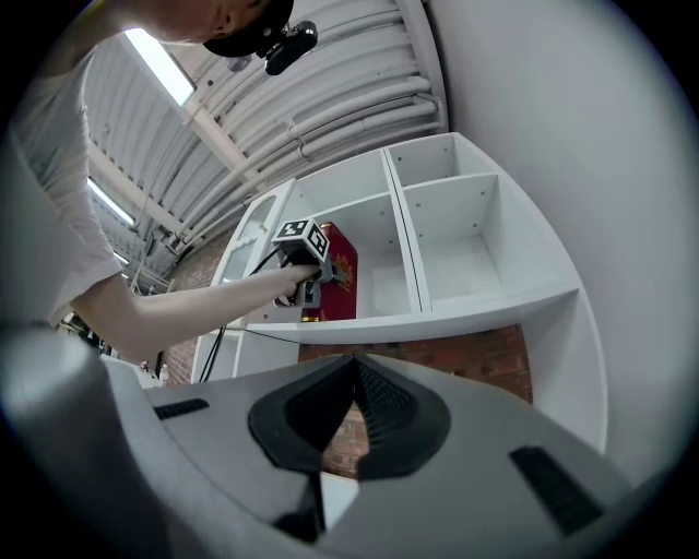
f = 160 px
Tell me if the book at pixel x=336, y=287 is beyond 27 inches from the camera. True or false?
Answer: False.
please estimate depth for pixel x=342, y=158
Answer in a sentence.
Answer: The distance from the camera to pixel x=342, y=158 is 44.6 inches.
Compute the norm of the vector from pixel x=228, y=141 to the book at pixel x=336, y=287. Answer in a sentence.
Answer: The vector from pixel x=228, y=141 to the book at pixel x=336, y=287 has a length of 78.5 inches.
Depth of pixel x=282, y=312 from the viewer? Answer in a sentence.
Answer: Along the camera's viewing axis, pixel x=282, y=312 is 19.5 inches out.
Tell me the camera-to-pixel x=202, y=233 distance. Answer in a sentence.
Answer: Pixel x=202, y=233 appears at a camera distance of 69.4 inches.
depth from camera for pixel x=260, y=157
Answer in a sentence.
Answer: Measured from the camera, pixel x=260, y=157 is 41.9 inches away.
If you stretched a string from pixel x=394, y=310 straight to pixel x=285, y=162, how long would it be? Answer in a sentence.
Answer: The distance of pixel x=394, y=310 from pixel x=285, y=162 is about 53.5 inches.
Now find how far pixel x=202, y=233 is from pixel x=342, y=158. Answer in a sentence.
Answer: The direct distance between pixel x=342, y=158 and pixel x=202, y=233 works out to 82.3 inches.
